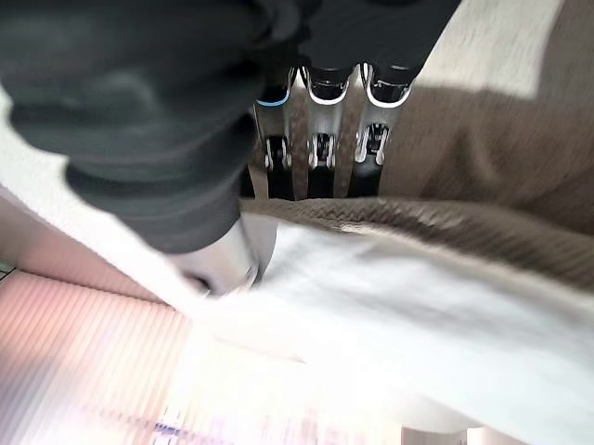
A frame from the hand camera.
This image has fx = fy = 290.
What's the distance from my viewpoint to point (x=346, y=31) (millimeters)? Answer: 76 mm.
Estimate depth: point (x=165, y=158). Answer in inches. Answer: 2.7 in.
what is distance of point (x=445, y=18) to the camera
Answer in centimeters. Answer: 7.7 cm.
